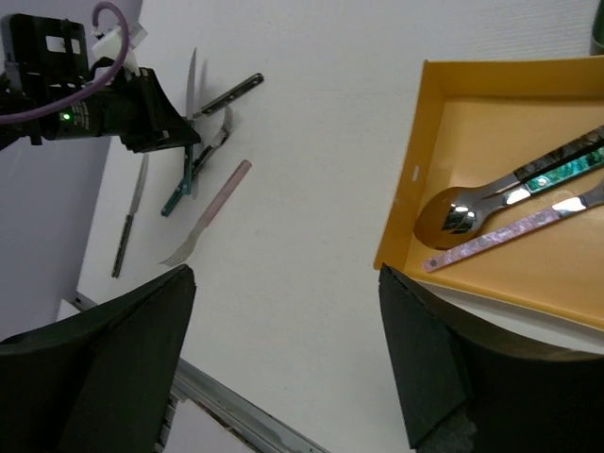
the yellow tray located at 489,117 horizontal offset from tool tip - Right by 18 cm
the utensil located at 445,211 lateral displacement - Right by 14 cm
gripper advance to level with the utensil located at 445,211 - 14 cm
the yellow tray located at 489,117 distance from viewpoint - 33 cm
